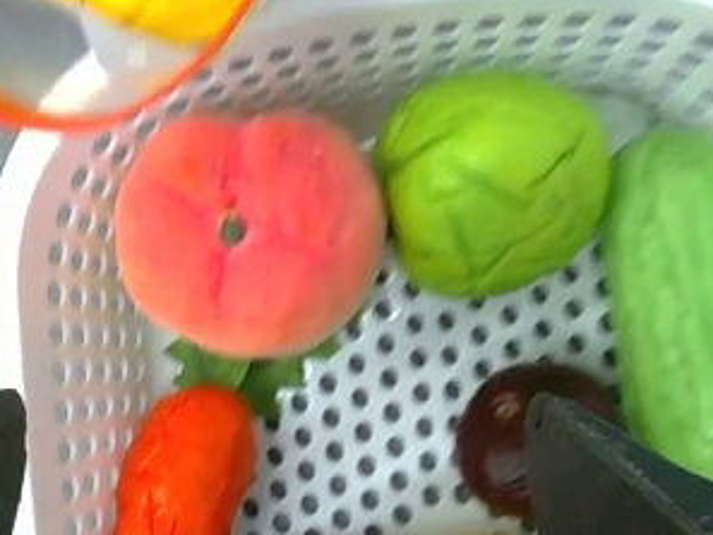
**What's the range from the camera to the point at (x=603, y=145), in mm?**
270 millimeters

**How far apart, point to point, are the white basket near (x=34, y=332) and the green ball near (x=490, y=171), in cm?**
13.2 centimeters

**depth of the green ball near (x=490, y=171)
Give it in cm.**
25.7 centimeters

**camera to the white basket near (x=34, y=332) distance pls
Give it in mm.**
254 millimeters

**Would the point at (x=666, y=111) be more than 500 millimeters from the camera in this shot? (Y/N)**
N

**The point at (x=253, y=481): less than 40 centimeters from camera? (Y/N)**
Y

